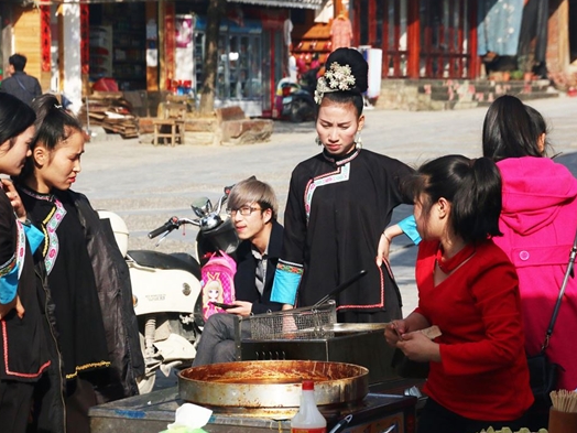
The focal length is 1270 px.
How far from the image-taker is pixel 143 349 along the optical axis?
688 centimetres

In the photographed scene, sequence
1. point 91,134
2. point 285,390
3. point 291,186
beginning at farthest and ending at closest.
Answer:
point 91,134, point 291,186, point 285,390

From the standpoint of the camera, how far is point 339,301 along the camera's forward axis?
5.29 meters

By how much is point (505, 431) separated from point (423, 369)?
979 millimetres

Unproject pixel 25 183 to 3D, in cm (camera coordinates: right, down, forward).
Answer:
(-103, -13, 498)

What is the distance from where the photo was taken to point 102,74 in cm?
2752

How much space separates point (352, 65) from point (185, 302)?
2.07 meters

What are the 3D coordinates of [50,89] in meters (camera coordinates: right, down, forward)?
(-4.65, -2.47, 24.68)

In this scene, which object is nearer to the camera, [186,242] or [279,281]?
[279,281]

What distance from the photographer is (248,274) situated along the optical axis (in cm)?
619

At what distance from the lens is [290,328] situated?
467cm

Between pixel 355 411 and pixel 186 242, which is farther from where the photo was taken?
pixel 186 242

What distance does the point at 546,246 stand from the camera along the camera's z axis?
15.5ft

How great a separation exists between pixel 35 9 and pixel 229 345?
19.4 meters

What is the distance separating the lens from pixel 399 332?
411cm

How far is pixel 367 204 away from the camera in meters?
5.23

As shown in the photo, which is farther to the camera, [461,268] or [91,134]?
[91,134]

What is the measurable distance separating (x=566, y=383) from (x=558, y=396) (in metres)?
1.23

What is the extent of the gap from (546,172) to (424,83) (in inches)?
1211

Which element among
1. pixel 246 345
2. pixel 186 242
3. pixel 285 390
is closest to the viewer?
pixel 285 390

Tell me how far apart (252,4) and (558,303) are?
2699cm

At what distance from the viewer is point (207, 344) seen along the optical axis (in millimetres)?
6030

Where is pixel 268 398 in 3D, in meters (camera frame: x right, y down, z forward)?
(-0.06, 0.54, 3.75)
